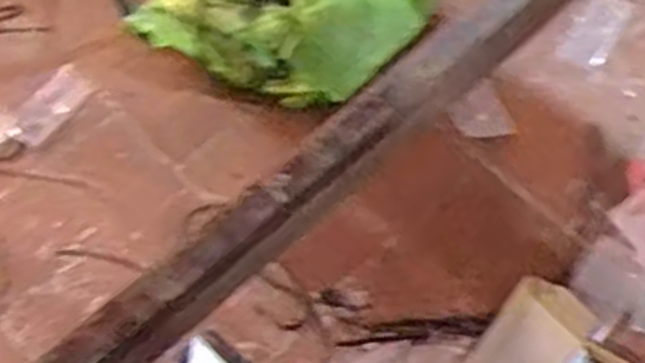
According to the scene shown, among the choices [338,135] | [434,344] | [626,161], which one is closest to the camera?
[338,135]

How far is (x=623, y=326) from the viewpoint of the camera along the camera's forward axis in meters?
1.510

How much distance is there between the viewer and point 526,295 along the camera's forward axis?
1.460 metres

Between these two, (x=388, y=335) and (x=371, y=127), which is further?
(x=388, y=335)

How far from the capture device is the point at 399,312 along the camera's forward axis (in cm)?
157.8

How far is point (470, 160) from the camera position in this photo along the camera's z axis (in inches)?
68.61

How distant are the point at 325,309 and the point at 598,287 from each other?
0.446m

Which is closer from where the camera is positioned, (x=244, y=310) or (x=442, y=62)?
(x=442, y=62)

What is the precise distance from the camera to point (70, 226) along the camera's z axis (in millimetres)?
1786

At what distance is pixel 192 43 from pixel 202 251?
3.884 feet

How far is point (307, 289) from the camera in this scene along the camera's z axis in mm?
1673

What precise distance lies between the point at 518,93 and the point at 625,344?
0.530 m

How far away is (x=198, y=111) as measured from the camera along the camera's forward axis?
1893mm

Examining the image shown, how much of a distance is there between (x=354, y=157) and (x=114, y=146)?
1173 mm

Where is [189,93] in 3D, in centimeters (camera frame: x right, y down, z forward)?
(-24.1, -16.0, 188.6)

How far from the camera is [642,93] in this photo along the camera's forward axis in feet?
5.825

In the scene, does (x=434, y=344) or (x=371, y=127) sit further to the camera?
(x=434, y=344)

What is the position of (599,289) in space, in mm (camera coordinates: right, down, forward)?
(435, 170, 1532)

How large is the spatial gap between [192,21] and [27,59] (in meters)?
0.303

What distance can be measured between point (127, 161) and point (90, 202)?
0.434 ft

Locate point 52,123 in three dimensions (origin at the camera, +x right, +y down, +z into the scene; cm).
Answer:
(-49.1, -10.5, 190.6)

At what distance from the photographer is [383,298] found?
1.614 meters

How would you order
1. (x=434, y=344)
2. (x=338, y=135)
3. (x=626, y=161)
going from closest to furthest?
(x=338, y=135) < (x=434, y=344) < (x=626, y=161)
